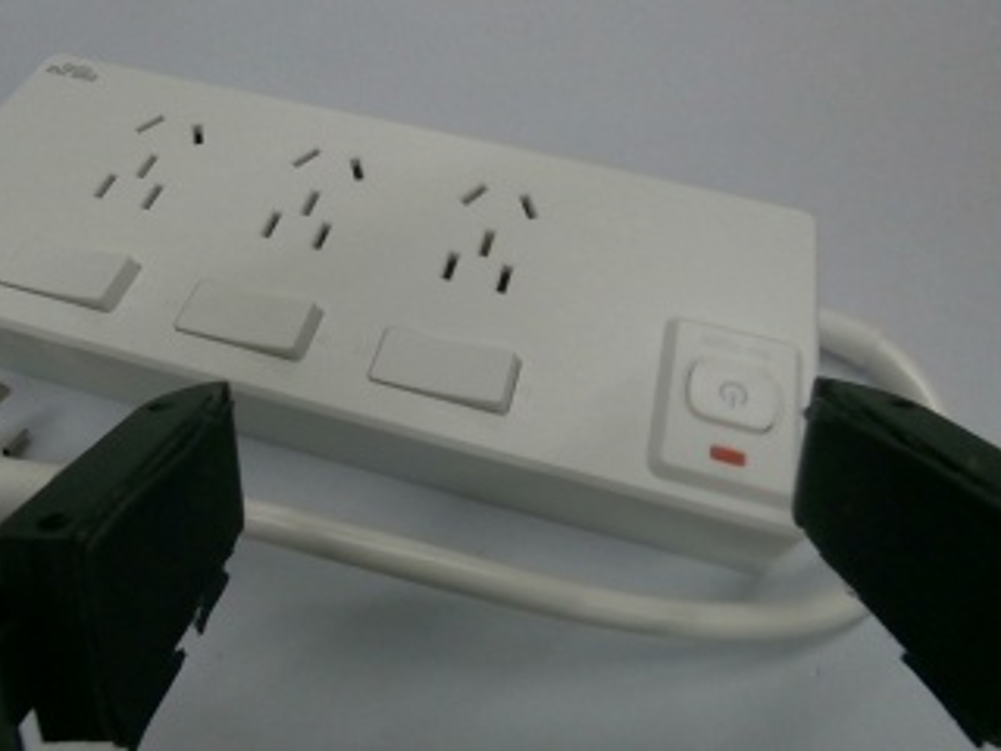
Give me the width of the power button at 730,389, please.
Looks like 1.7 centimeters.

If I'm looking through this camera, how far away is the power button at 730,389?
It's about 13.9 centimeters away.

